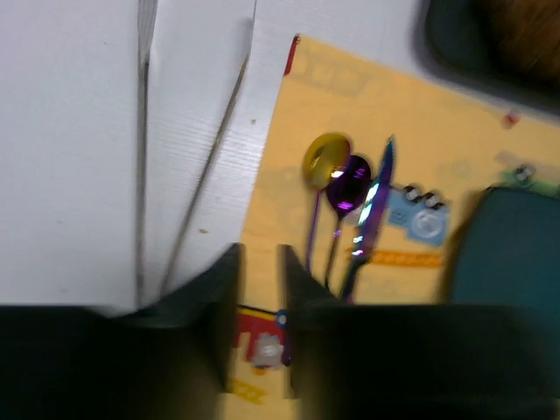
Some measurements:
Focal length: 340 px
How far from the camera would you say the point at (x=403, y=164) is?
A: 319 millimetres
B: 773 millimetres
C: 1204 millimetres
D: 496 millimetres
Answer: A: 319 millimetres
Estimate the distance between the camera and the point at (x=536, y=254).
A: 140 millimetres
B: 210 millimetres
C: 316 millimetres
Answer: C: 316 millimetres
does the point at (x=302, y=120) sit further than 100 millimetres away from the lens
A: Yes
B: No
Answer: A: Yes
depth of the point at (x=258, y=261)
A: 298 millimetres
B: 1038 millimetres
C: 557 millimetres
Answer: A: 298 millimetres
From the point at (x=258, y=261), how far is the point at (x=301, y=318)?
A: 71 millimetres
B: 227 millimetres
C: 126 millimetres
Answer: B: 227 millimetres
